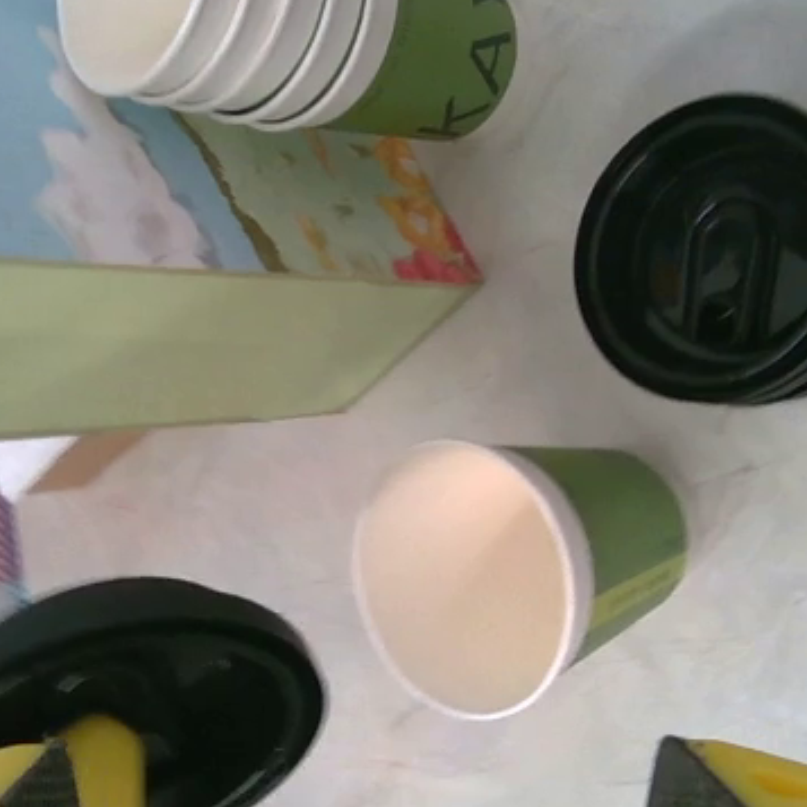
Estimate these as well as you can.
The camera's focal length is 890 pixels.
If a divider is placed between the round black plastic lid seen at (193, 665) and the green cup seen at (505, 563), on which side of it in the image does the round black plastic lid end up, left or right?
left
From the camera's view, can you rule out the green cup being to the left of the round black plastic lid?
yes
